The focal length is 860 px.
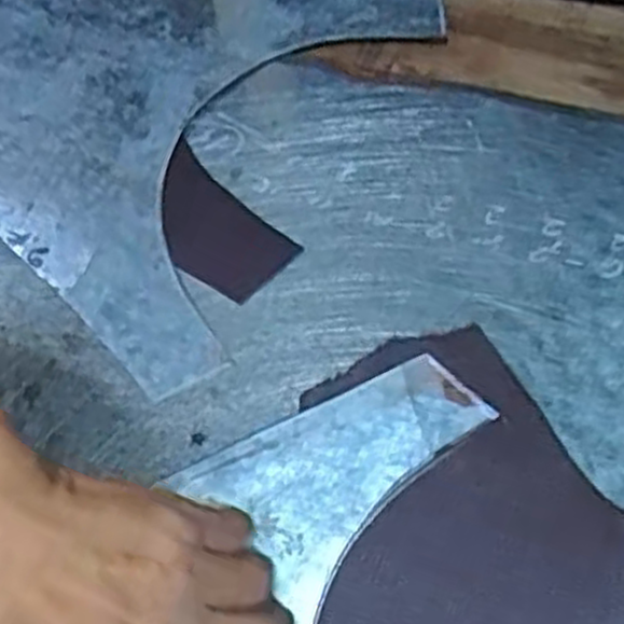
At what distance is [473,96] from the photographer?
49.1 cm

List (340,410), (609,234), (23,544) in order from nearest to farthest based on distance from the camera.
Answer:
(23,544) → (340,410) → (609,234)

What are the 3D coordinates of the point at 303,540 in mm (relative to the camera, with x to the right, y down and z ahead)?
(-4, 102, 377)

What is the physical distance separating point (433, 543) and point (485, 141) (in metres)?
0.227

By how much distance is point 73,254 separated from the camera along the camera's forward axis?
46.0 centimetres

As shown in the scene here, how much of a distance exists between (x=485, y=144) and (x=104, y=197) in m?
0.209

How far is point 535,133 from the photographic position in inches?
19.00

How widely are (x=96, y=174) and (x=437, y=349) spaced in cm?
21.3

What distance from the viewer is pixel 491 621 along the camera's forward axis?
354 millimetres

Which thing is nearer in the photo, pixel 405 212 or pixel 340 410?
pixel 340 410

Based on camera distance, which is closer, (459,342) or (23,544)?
(23,544)

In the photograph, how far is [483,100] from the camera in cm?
48.9

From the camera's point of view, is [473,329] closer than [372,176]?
Yes

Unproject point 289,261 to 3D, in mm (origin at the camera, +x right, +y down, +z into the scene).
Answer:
(-12, -26, 454)

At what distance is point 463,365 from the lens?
415mm

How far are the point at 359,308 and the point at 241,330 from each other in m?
0.060

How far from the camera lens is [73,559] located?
258mm

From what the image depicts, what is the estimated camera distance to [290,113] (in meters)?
0.505

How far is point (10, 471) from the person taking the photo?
0.254 m

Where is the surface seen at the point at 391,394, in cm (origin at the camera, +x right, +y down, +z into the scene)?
(3.8, 4.0, 40.7)

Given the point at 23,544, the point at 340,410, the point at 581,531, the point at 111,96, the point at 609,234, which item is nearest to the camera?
the point at 23,544

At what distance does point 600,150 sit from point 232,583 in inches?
12.39

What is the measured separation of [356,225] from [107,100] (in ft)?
0.547
